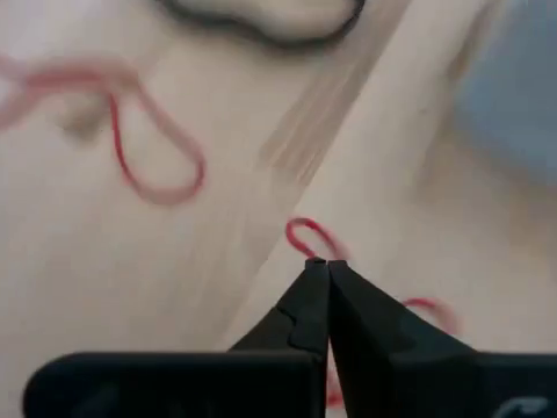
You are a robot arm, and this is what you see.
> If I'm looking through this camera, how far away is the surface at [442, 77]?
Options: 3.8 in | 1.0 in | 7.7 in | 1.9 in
7.7 in
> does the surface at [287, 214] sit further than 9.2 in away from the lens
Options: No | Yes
No
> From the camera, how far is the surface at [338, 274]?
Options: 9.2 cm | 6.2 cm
9.2 cm
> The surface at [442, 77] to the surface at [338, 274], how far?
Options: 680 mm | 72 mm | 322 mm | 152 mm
152 mm
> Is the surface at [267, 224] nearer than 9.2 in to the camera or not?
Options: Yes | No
Yes
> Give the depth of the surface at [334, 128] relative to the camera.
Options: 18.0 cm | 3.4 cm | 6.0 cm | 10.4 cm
18.0 cm
